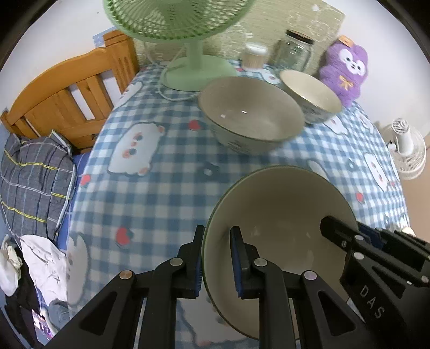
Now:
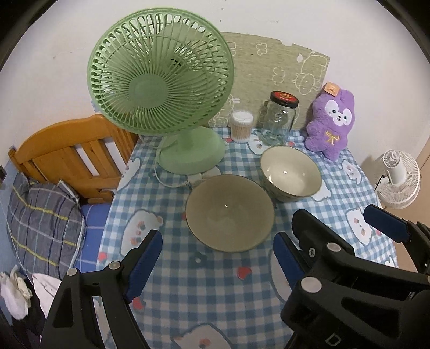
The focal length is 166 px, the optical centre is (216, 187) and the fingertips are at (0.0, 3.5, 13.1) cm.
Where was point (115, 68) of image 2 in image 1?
out of view
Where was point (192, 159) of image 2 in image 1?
[202, 77]
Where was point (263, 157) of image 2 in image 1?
[283, 74]
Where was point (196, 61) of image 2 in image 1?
out of view
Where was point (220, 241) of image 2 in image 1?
[243, 130]
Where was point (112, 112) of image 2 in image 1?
[124, 15]
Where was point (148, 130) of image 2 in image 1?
[161, 30]
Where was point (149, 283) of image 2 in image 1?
[141, 204]
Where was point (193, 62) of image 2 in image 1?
out of view
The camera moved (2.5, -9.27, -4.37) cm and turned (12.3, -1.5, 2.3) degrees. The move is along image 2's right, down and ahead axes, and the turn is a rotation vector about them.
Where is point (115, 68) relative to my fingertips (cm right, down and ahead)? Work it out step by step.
Same point in image 1: out of view, so can't triangulate
Depth by eye ≈ 13.0 cm
Right of the camera ≈ -12.1 cm
Down from the camera ≈ -14.2 cm
From the fingertips = (right, down, depth) − fingertips = (-12.1, -14.2, 13.0) − (0.0, 3.5, 13.1) = (-12.1, -17.7, -0.1) cm
Is that point where the fingertips would close? no
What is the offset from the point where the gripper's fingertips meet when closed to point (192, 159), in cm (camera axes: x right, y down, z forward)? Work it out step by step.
Same point in image 1: (202, 77)
Lens distortion: too large to triangulate
Depth by eye ≈ 35.9 cm
Right of the camera ≈ -5.4 cm
Down from the camera ≈ -6.2 cm
From the fingertips = (right, down, depth) − fingertips = (-5.4, -6.2, 35.9) − (0.0, 3.5, 13.1) = (-5.4, -9.7, 22.8) cm
Is that point where the fingertips would close? no
